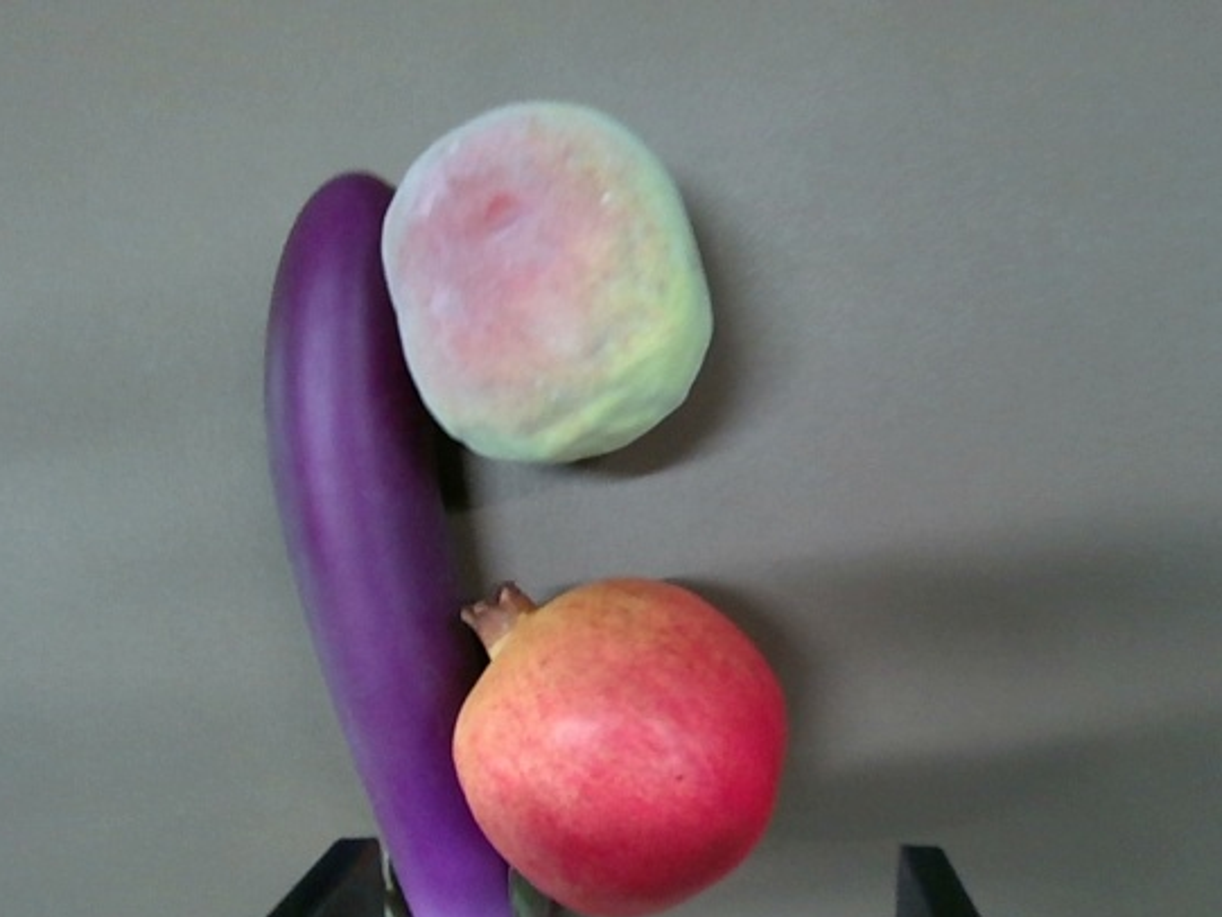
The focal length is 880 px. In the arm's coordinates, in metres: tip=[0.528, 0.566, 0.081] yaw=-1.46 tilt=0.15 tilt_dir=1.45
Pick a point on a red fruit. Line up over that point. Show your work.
Red fruit: pixel (622, 748)
Going straight down, the gripper lands at: (664, 827)
Error right in the picture ≈ -0.009 m
Error up in the picture ≈ 0.017 m
Picture right, in the arm's axes = (cos(yaw), sin(yaw)) = (cos(-1.46), sin(-1.46)) = (0.111, -0.994)
Picture up, in the arm's axes = (-sin(yaw), cos(yaw)) = (0.994, 0.111)
Move = error right × picture right + error up × picture up = -0.009 × (0.111, -0.994) + 0.017 × (0.994, 0.111) = (0.016, 0.011) m
Target = tip + move = (0.528, 0.566) + (0.016, 0.011) = (0.544, 0.577) m
Distance to move = √(0.016² + 0.011²) = 0.019 m
Lined up to begin with (within 0.02 m)? 0.019 < 0.02, so yes
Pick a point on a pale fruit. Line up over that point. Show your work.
Pale fruit: pixel (547, 283)
Going straight down, the gripper lands at: (664, 827)
Error right in the picture ≈ -0.021 m
Error up in the picture ≈ 0.111 m
Picture right, in the arm's axes = (cos(yaw), sin(yaw)) = (cos(-1.46), sin(-1.46)) = (0.111, -0.994)
Picture up, in the arm's axes = (-sin(yaw), cos(yaw)) = (0.994, 0.111)
Move = error right × picture right + error up × picture up = -0.021 × (0.111, -0.994) + 0.111 × (0.994, 0.111) = (0.108, 0.033) m
Target = tip + move = (0.528, 0.566) + (0.108, 0.033) = (0.636, 0.599) m
Distance to move = √(0.108² + 0.033²) = 0.113 m
Lined up to begin with (within 0.02 m)? 0.113 ≥ 0.02, so no
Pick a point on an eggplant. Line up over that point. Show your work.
Eggplant: pixel (364, 588)
Going straight down, the gripper lands at: (664, 827)
Error right in the picture ≈ -0.080 m
Error up in the picture ≈ 0.046 m
Picture right, in the arm's axes = (cos(yaw), sin(yaw)) = (cos(-1.46), sin(-1.46)) = (0.111, -0.994)
Picture up, in the arm's axes = (-sin(yaw), cos(yaw)) = (0.994, 0.111)
Move = error right × picture right + error up × picture up = -0.080 × (0.111, -0.994) + 0.046 × (0.994, 0.111) = (0.037, 0.085) m
Target = tip + move = (0.528, 0.566) + (0.037, 0.085) = (0.565, 0.651) m
Distance to move = √(0.037² + 0.085²) = 0.093 m
Lined up to begin with (within 0.02 m)? 0.093 ≥ 0.02, so no
